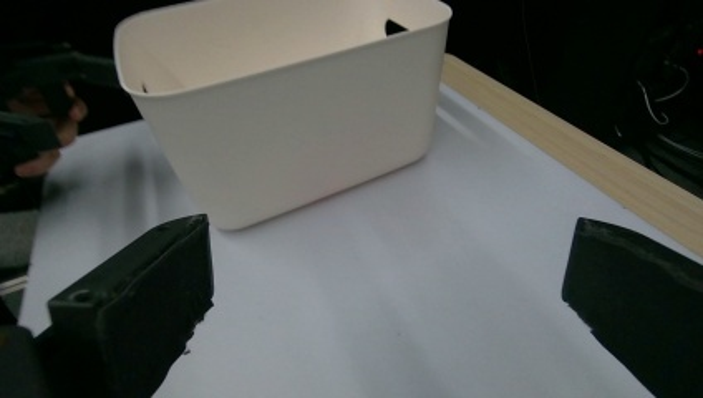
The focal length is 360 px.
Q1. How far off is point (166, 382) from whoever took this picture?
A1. 244 mm

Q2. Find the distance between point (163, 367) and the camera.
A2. 70 mm

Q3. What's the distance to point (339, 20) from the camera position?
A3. 422 mm

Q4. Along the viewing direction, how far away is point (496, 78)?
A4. 1361 mm

